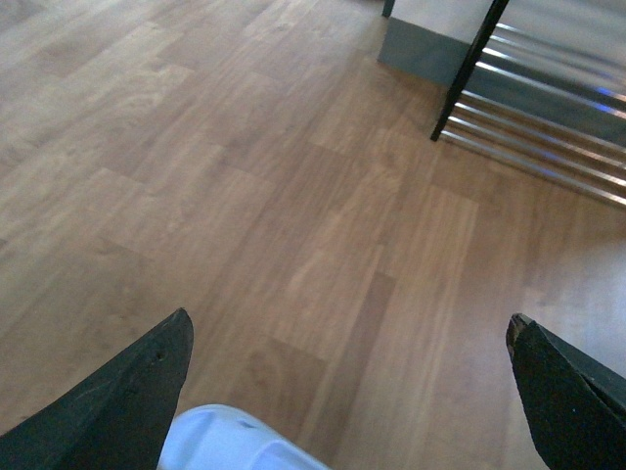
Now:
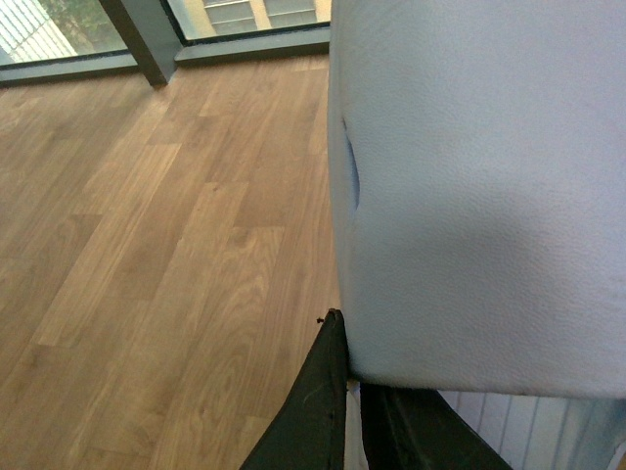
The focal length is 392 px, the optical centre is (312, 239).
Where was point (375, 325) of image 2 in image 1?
moved
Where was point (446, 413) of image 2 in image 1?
on the gripper
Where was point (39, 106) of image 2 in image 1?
out of view
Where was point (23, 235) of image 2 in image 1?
out of view
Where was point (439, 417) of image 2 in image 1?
on the gripper
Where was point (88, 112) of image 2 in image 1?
out of view
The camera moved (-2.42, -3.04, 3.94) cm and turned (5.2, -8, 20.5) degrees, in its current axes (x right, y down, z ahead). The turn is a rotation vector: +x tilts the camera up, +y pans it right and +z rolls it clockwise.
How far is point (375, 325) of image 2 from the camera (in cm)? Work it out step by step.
Match in image 1: it moved, so can't triangulate
Depth by eye ≈ 7.3 cm
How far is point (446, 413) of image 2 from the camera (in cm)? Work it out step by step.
Match in image 1: it moves with the camera, so can't triangulate
Depth by eye ≈ 6.4 cm
